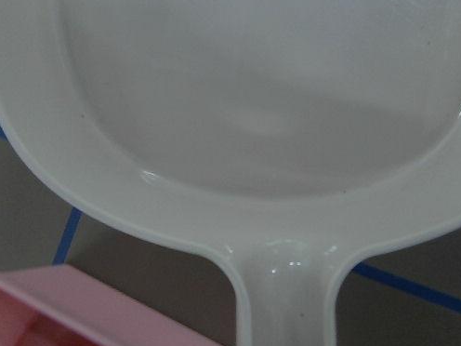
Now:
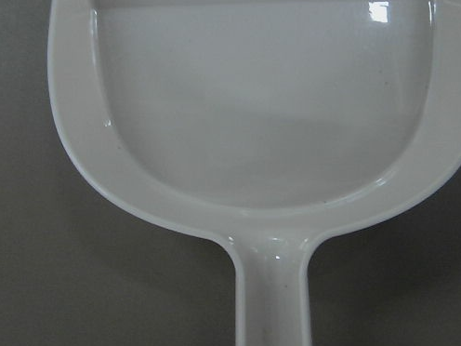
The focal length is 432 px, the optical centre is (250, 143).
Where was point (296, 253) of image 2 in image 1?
moved
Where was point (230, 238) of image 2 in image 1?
moved
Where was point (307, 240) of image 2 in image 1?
moved
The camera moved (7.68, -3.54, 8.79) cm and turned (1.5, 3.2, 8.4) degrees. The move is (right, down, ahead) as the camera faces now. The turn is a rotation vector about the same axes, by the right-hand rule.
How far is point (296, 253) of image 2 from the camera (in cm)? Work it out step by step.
Same point in image 1: it moved, so can't triangulate
Depth ≈ 20.4 cm
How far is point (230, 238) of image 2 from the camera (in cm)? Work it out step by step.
Same point in image 1: it moved, so can't triangulate
Depth ≈ 20.7 cm
